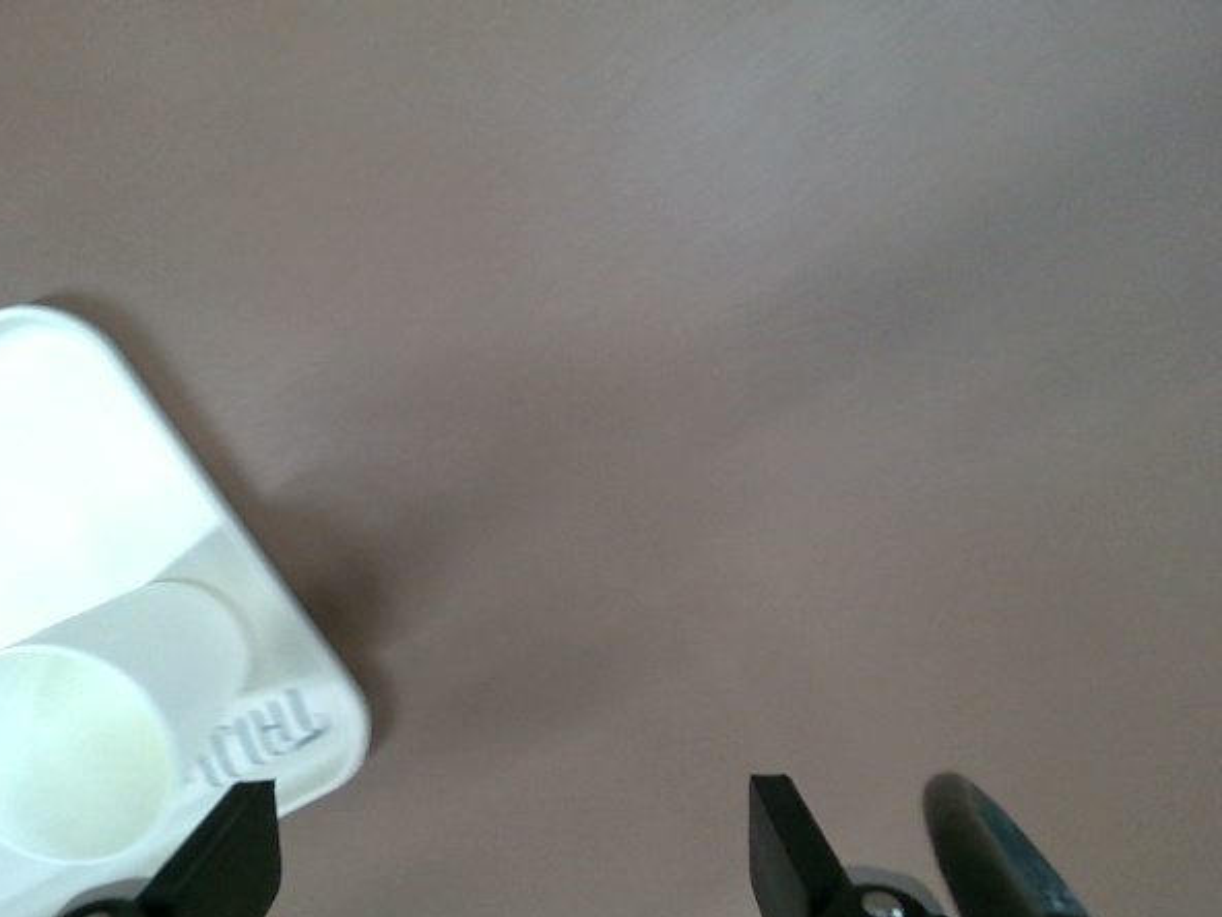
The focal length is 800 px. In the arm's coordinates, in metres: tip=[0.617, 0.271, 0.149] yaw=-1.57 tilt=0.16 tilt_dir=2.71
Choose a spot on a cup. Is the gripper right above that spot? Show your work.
Cup: at (54, 765)
Spot straight below the gripper: (559, 553)
Offset right in the picture ≈ -0.162 m
Offset up in the picture ≈ -0.049 m
Picture right, in the arm's axes = (cos(yaw), sin(yaw)) = (cos(-1.57), sin(-1.57)) = (0.001, -1.000)
Picture up, in the arm's axes = (-sin(yaw), cos(yaw)) = (1.000, 0.001)
Move = offset right · picture right + offset up · picture up = -0.162 · (0.001, -1.000) + (-0.049) · (1.000, 0.001) = (-0.049, 0.162) m
New position = tip + move = (0.617, 0.271) + (-0.049, 0.162) = (0.568, 0.433) m
Distance to move = √((-0.049)² + 0.162²) = 0.169 m
Lined up (within 0.02 m)? 0.169 ≥ 0.02, so no
